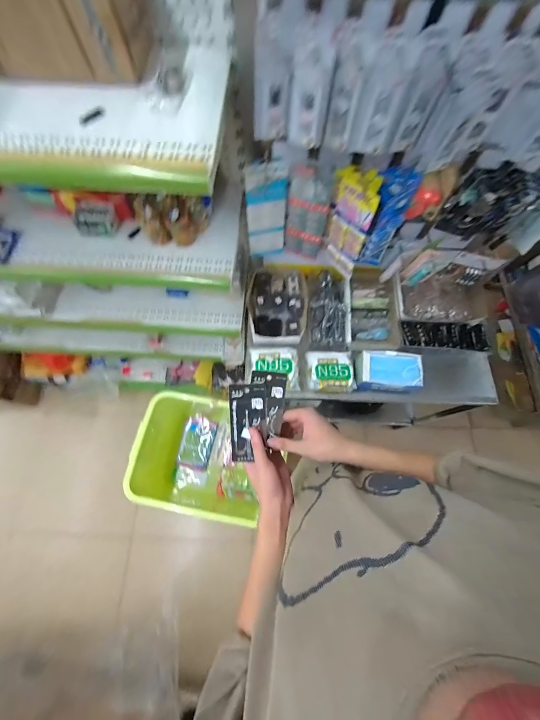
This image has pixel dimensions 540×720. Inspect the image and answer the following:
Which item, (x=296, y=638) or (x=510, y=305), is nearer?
(x=296, y=638)

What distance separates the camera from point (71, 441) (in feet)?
6.169

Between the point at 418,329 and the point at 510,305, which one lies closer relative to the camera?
the point at 418,329

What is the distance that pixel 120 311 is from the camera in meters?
1.008

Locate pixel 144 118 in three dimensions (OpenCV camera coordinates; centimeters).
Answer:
(-21.5, -41.3, 48.3)

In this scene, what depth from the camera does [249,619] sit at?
16.46 inches

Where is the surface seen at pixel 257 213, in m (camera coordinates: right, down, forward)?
(-0.034, -0.386, 0.740)

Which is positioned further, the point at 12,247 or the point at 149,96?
the point at 12,247

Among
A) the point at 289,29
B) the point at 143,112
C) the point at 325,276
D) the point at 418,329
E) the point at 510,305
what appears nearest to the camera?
the point at 289,29

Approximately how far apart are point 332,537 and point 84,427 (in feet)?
6.838

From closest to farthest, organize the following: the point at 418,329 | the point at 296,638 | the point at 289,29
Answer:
the point at 296,638 → the point at 289,29 → the point at 418,329

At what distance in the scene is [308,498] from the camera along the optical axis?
1.461 feet

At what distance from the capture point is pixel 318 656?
0.235m

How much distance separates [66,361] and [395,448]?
1846 mm

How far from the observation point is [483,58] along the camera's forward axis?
0.400 metres

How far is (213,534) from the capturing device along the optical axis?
4.272ft

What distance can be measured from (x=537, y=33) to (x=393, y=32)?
241 millimetres

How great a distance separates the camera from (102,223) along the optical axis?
738 mm

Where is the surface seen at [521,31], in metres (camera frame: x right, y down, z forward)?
(0.388, -0.505, 0.433)

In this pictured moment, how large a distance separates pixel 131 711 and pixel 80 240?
1.462 meters

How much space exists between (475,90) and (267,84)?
0.312 meters

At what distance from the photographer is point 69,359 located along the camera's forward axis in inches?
59.16

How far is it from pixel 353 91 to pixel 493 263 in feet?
1.971
